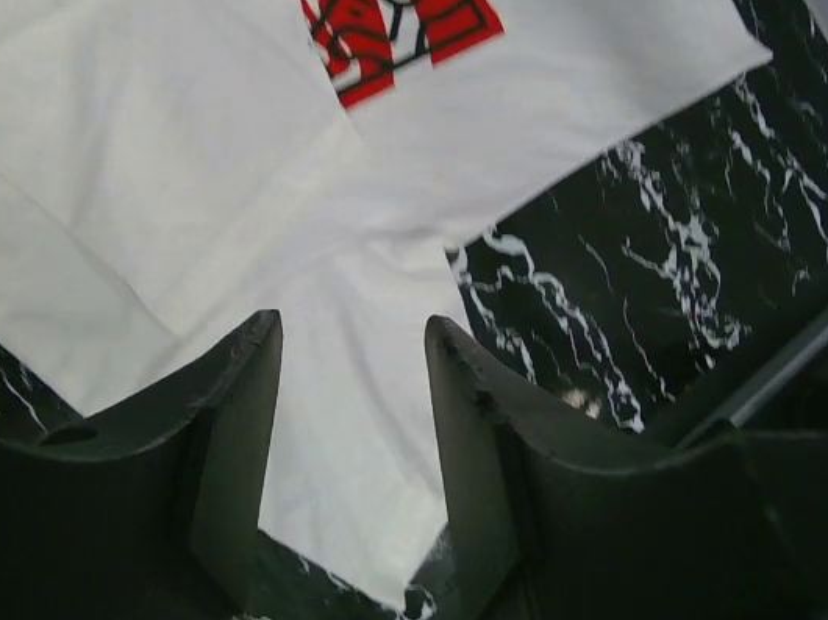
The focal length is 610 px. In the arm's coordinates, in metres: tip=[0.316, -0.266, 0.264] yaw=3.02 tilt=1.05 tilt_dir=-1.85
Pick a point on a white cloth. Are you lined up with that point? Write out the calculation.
White cloth: at (616, 36)
Going straight down, the gripper lands at: (248, 342)
Offset right in the picture ≈ 0.282 m
Offset up in the picture ≈ 0.250 m
Picture right, in the arm's axes = (cos(yaw), sin(yaw)) = (cos(3.02), sin(3.02)) = (-0.993, 0.121)
Picture up, in the arm's axes = (-sin(yaw), cos(yaw)) = (-0.121, -0.993)
Move = offset right · picture right + offset up · picture up = 0.282 · (-0.993, 0.121) + 0.250 · (-0.121, -0.993) = (-0.310, -0.214) m
New position = tip + move = (0.316, -0.266) + (-0.310, -0.214) = (0.006, -0.480) m
Distance to move = √((-0.310)² + (-0.214)²) = 0.377 m
Lined up (within 0.02 m)? 0.377 ≥ 0.02, so no
